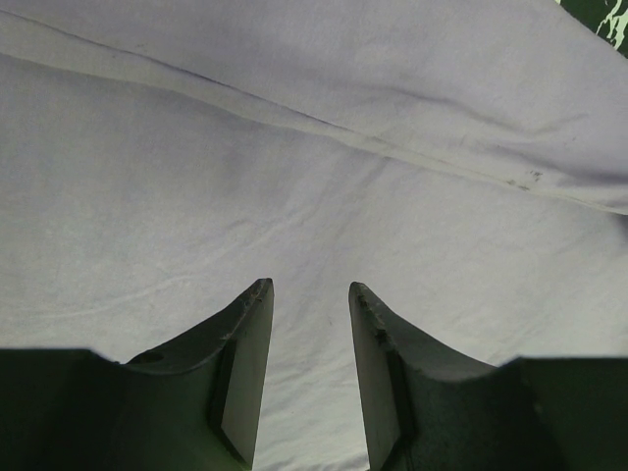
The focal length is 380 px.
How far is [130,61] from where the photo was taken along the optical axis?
14.5 cm

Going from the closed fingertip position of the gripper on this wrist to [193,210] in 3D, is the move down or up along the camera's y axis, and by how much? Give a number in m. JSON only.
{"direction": "up", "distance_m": 0.033}

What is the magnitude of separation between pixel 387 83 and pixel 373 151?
34 millimetres

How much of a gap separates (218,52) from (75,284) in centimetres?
12.4

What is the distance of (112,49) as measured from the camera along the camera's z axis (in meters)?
0.141

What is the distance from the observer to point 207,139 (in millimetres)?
169

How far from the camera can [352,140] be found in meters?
0.193

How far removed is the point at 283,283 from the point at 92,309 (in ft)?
0.319

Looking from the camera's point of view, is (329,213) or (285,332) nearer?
(329,213)

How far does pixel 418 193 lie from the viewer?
0.731ft

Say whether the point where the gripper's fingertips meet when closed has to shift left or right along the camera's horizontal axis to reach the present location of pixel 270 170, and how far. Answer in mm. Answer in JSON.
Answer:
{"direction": "left", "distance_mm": 20}

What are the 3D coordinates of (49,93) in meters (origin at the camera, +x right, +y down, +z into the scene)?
(-0.100, -0.054, 0.142)

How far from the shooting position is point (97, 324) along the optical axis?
7.52 inches

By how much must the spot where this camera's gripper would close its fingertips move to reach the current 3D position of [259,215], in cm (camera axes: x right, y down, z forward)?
(-2.6, -3.1, 4.5)

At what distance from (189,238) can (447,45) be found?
15.8 cm

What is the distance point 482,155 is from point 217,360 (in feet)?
0.676

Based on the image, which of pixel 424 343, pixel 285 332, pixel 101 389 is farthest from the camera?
pixel 285 332

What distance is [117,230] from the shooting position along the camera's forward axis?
173 millimetres

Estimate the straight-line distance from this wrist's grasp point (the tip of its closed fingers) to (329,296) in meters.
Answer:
0.089

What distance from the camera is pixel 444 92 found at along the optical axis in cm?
19.8

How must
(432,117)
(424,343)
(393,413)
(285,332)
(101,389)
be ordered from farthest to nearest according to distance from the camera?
(285,332) > (432,117) > (424,343) > (393,413) > (101,389)

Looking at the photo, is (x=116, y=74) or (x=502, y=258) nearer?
(x=116, y=74)

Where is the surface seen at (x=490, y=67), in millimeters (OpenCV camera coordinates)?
(92, -91, 200)

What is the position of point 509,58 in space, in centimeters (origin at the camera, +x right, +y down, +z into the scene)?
(10.4, -9.6, 20.2)

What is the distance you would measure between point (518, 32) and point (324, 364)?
0.745 feet

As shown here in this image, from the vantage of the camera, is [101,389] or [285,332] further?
[285,332]

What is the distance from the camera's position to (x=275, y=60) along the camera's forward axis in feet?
0.532
